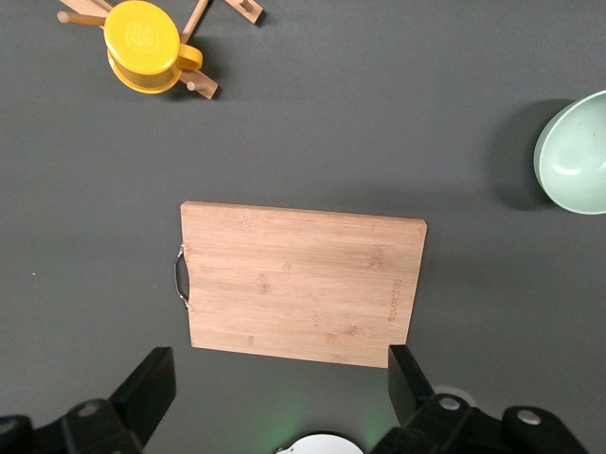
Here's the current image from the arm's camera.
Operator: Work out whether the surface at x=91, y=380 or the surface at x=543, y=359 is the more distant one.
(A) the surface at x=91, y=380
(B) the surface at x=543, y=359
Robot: A
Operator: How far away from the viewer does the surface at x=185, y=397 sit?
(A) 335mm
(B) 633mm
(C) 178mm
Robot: B
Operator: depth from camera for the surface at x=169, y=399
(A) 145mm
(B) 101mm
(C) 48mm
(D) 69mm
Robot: A
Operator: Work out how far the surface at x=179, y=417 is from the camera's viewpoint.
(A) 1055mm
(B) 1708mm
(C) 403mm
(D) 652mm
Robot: D
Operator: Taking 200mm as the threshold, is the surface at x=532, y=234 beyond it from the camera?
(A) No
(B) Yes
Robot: B
